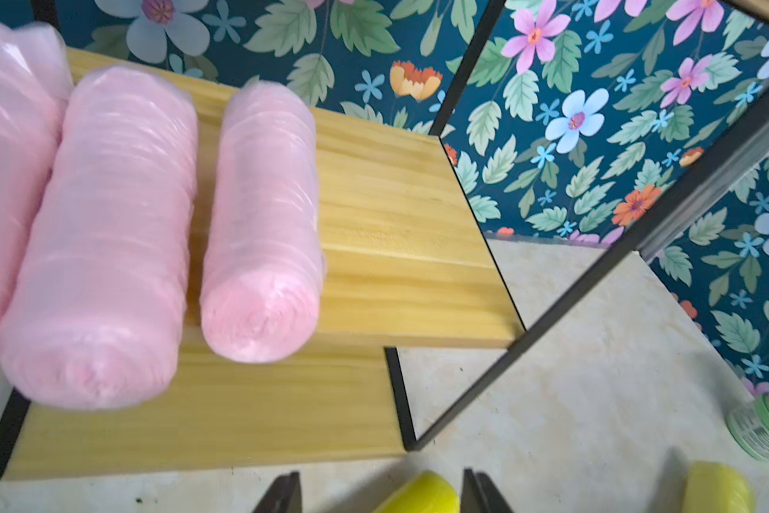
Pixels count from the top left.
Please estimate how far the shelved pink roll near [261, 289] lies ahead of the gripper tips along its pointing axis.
Approx. 6 cm.
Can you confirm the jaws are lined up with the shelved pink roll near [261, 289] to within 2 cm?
No
